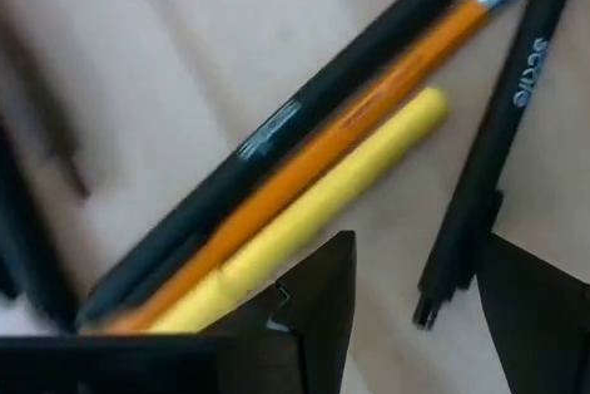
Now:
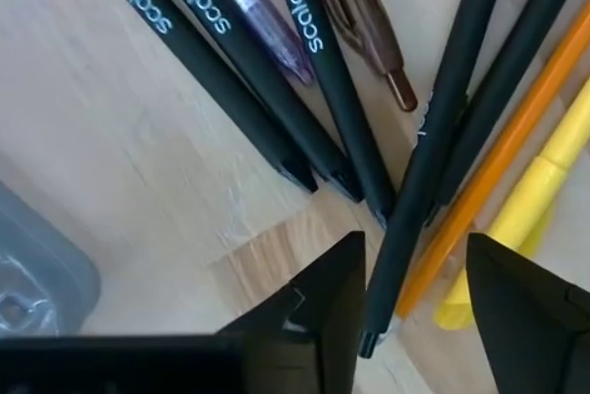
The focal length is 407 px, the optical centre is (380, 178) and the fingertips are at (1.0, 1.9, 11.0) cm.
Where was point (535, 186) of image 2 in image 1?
[205, 292]
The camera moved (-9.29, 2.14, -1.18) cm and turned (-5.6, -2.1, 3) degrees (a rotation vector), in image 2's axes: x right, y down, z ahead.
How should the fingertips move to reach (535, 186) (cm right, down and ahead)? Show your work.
Match in image 1: (205, 292)
Lens distortion: small
With the camera's turn undone = (205, 292) rotated by (5.6, 2.1, -3) degrees = (231, 257)
Shift in x = 231 − 535 = -304 px
Pixels from centre = 231 − 380 = -149 px
Depth = (focal length × move right − pixels from centre × move ahead) / shift = (407 × (-9.29) − (-149) × (-1.18)) / (-304) = (-3781.03 − 175.82) / (-304) = -3956.85 / (-304) = 13.0 cm
Right of the camera = (x − centre x) × depth / focal length = (535 − 380) × 13.0 / 407 = 5.0 cm
Down from the camera = (y − centre y) × depth / focal length = (186 − 178) × 13.0 / 407 = 0.3 cm
Offset = (right, down, depth) − fingertips = (5.0, 0.3, 13.0) − (1.0, 1.9, 11.0) = (4.0, -1.6, 2.0) cm
Would the fingertips close on that exact spot? no
